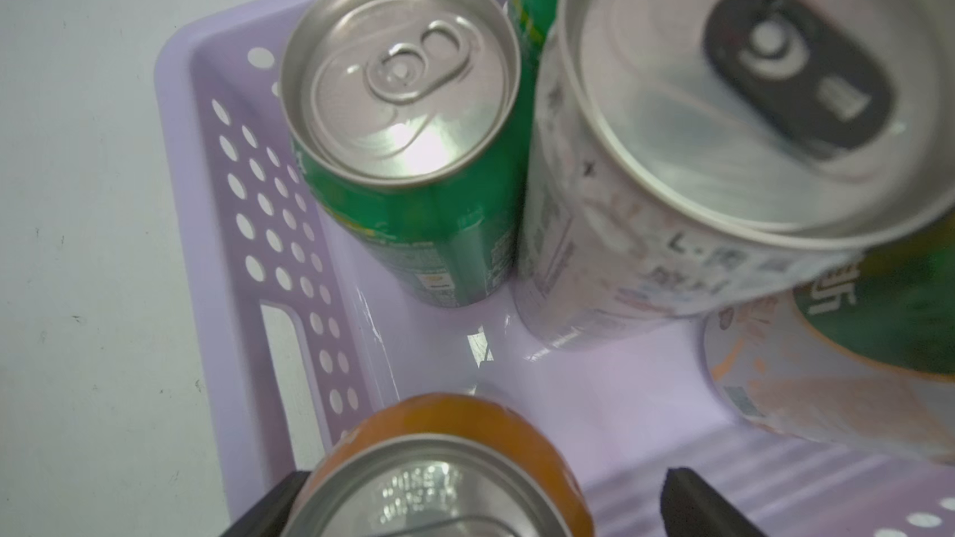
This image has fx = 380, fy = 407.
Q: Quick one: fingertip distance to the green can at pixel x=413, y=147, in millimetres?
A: 77 mm
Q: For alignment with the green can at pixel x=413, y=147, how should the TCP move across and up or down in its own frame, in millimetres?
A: 13 mm left; 72 mm up
